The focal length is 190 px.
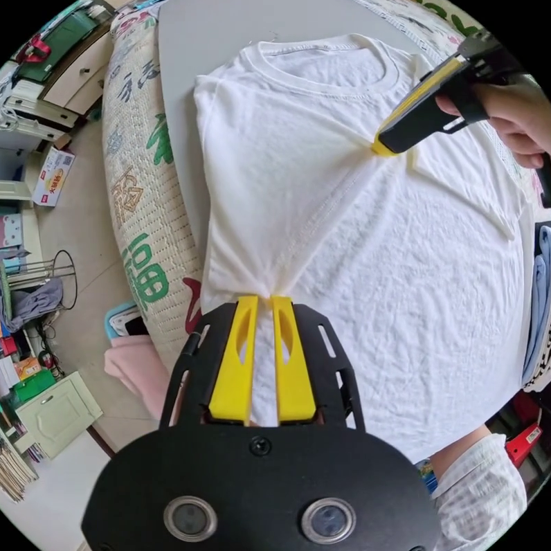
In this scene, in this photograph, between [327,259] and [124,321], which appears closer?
[327,259]

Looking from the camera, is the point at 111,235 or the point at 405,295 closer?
the point at 405,295

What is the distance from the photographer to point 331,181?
8.21 inches

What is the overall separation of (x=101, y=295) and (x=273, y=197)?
4.360 feet

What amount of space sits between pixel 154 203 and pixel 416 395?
19.99 inches

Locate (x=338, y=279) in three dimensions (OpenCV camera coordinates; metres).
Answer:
(0.073, 0.004, 0.220)

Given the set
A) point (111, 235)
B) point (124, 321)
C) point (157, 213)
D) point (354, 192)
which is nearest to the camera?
point (354, 192)

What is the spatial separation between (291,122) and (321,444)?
11.54 inches

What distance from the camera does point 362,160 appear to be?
0.663 feet

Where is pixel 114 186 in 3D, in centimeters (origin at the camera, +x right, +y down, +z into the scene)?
(-30.6, -18.1, 27.4)

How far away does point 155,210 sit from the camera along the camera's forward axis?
0.259m

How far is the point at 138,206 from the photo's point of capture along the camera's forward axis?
26.0 cm

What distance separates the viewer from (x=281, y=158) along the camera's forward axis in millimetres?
213

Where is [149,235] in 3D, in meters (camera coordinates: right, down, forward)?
(-0.193, -0.066, 0.258)

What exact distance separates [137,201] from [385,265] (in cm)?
37.7

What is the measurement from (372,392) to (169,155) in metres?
0.469

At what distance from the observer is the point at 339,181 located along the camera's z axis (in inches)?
8.18

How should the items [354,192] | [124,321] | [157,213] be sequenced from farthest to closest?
[124,321] > [157,213] > [354,192]

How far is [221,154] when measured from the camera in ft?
0.683

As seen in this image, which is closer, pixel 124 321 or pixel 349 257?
pixel 349 257

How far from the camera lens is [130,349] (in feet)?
1.422

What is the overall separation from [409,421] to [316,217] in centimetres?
35.6

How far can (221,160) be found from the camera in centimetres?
20.9
